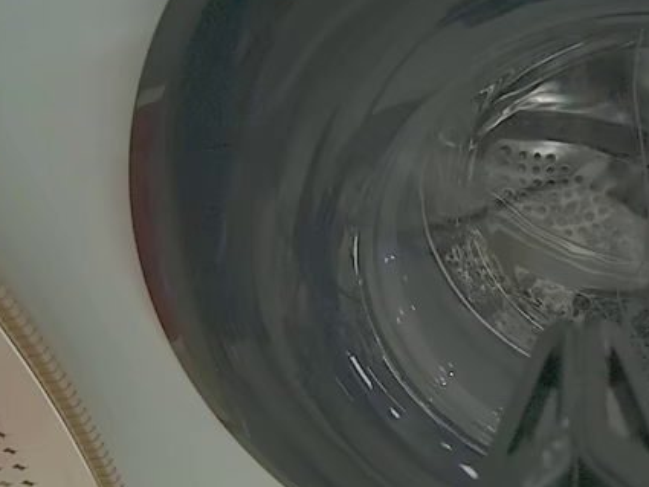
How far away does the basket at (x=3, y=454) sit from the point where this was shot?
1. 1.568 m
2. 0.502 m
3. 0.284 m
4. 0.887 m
2.
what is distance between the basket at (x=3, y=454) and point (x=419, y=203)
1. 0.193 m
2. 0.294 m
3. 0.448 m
2.
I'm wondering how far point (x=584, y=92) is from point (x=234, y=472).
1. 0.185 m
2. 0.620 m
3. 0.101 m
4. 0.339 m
4.
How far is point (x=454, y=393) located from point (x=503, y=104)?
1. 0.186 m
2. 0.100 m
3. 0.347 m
1.
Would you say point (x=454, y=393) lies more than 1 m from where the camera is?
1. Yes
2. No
2.
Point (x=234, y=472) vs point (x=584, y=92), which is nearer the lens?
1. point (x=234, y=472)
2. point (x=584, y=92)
2.
